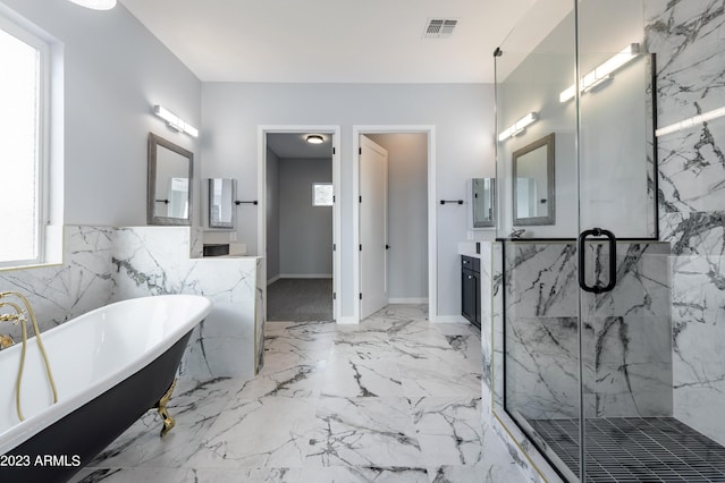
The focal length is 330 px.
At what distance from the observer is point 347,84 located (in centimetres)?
371

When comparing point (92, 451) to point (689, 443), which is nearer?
point (92, 451)

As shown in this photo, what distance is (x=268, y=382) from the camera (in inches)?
91.7

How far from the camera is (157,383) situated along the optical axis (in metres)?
1.54

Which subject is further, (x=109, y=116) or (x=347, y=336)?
(x=347, y=336)

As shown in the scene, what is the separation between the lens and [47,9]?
1852mm

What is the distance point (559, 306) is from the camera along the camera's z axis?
1688 mm

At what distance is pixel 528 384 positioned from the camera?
174 centimetres

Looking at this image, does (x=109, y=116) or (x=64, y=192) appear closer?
(x=64, y=192)

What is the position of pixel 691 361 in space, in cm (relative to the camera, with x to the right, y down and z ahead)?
(160, 58, 164)

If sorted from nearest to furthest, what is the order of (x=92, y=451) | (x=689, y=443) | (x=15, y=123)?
(x=92, y=451)
(x=689, y=443)
(x=15, y=123)

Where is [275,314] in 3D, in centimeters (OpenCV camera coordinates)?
(-109, 91, 416)

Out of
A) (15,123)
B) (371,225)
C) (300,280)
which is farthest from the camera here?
(300,280)

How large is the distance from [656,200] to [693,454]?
1222 millimetres

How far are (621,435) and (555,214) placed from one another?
1.07 m

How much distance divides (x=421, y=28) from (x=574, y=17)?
1.45 metres

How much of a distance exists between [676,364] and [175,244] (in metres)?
3.06

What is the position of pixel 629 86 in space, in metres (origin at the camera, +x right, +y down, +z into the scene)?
(1.49, -0.86, 1.87)

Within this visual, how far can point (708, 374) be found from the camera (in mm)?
1565

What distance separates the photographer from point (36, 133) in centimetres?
190

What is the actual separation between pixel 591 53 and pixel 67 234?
3076 mm

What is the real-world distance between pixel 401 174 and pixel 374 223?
1.09m

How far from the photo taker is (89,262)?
213 cm
